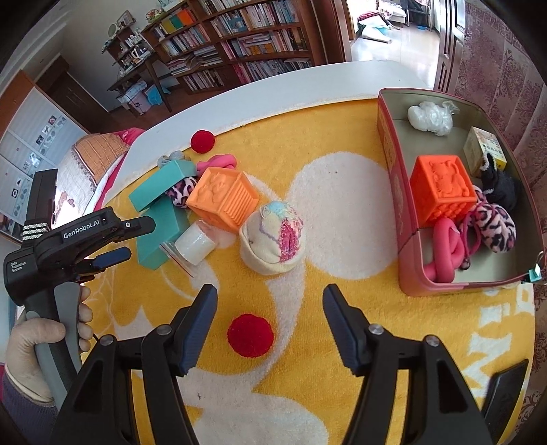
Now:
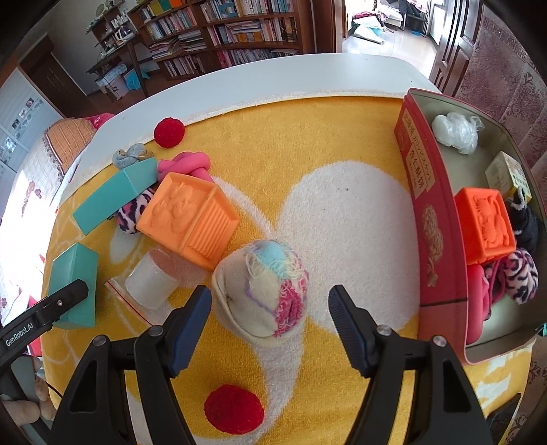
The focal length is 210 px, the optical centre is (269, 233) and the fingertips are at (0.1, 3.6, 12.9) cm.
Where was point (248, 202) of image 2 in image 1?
[265, 187]
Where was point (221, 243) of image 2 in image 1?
[246, 213]
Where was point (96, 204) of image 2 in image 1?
[151, 189]
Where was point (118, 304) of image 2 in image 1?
[167, 260]
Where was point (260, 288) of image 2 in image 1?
[268, 225]
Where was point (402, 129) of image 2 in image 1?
[379, 122]
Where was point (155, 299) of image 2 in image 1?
[197, 257]
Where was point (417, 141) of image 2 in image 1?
[386, 129]
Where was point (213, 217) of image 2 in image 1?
[240, 193]
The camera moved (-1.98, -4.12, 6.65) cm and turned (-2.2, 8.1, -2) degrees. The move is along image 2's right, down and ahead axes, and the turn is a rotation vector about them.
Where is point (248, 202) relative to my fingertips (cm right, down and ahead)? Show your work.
Match in image 1: (265, 187)
Lens distortion: small
Without the rotation = (265, 187) rotated by (2.2, -8.1, 2) degrees = (237, 177)
Shift in y = 177 - 202 = -25 px
Pixels from centre = 177 - 233 = -56 px
Depth = (focal length · move down - pixels from centre · move ahead) / shift = (210 · (-4.12) - (-56) · 6.65) / (-25) = (-865.2 - (-372.4)) / (-25) = -492.8 / (-25) = 19.7 cm
Right of the camera = (x - centre x) · depth / focal length = (248 - 269) · 19.7 / 210 = -2.0 cm
Down from the camera = (y - centre y) · depth / focal length = (202 - 233) · 19.7 / 210 = -2.9 cm
From the fingertips = (right, down, depth) - fingertips = (-2.0, -2.9, 19.7) - (0.1, 3.6, 12.9) = (-2.1, -6.5, 6.8) cm
Is that point where the fingertips would close? no
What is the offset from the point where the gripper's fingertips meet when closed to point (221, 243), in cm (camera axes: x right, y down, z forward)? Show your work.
Match in image 1: (246, 213)
Lens distortion: small
Without the rotation = (246, 213) rotated by (2.2, -8.1, 2) degrees = (216, 203)
Shift in y = 203 - 243 = -40 px
Pixels from centre = 203 - 233 = -30 px
Depth = (focal length · move down - pixels from centre · move ahead) / shift = (210 · (-4.12) - (-30) · 6.65) / (-40) = (-865.2 - (-199.5)) / (-40) = -665.7 / (-40) = 16.6 cm
Right of the camera = (x - centre x) · depth / focal length = (221 - 269) · 16.6 / 210 = -3.8 cm
Down from the camera = (y - centre y) · depth / focal length = (243 - 233) · 16.6 / 210 = 0.8 cm
From the fingertips = (right, down, depth) - fingertips = (-3.8, 0.8, 16.6) - (0.1, 3.6, 12.9) = (-3.9, -2.8, 3.7) cm
Is that point where the fingertips would close? no
